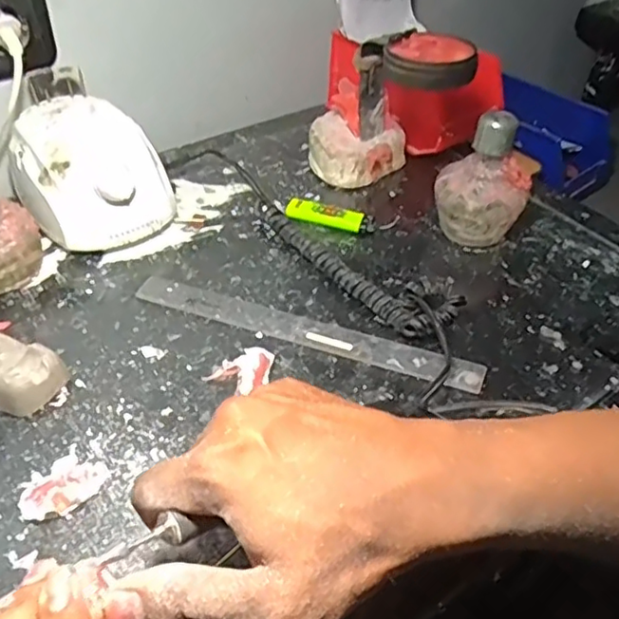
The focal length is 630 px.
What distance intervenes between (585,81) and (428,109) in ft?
2.094

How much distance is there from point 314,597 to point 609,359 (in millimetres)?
309

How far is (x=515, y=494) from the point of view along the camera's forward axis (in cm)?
26.2

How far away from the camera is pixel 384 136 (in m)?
0.606

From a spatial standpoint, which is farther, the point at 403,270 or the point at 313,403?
the point at 403,270

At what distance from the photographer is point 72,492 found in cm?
34.8

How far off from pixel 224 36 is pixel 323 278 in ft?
1.049

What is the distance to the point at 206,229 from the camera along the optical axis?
0.544 metres

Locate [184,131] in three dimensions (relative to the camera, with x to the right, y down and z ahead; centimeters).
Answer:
(-13.7, -19.5, 68.7)

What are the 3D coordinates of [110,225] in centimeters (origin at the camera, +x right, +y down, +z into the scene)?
(-15.7, -6.6, 49.5)

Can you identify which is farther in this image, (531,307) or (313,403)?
(531,307)

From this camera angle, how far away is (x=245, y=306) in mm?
471

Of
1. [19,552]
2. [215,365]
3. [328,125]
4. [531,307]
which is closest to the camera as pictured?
[19,552]

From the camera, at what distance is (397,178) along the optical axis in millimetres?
622

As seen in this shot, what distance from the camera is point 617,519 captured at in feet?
0.916

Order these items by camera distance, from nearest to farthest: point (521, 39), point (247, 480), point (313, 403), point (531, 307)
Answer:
point (247, 480), point (313, 403), point (531, 307), point (521, 39)

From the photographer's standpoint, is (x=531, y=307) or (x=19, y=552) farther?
(x=531, y=307)

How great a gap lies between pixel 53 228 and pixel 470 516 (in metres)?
0.395

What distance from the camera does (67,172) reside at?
18.92 inches

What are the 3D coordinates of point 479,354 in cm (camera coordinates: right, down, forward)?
(12.1, 3.2, 44.5)

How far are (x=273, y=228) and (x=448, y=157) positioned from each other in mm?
227

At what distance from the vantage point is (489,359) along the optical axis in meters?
0.441

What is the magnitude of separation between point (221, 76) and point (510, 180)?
346 millimetres
